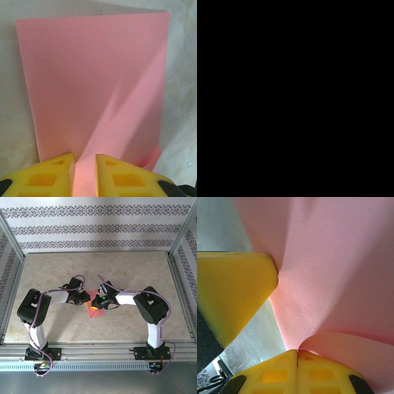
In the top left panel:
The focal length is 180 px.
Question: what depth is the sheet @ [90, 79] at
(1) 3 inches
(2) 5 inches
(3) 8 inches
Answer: 1

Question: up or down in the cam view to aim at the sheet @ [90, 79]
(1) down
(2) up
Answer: 2

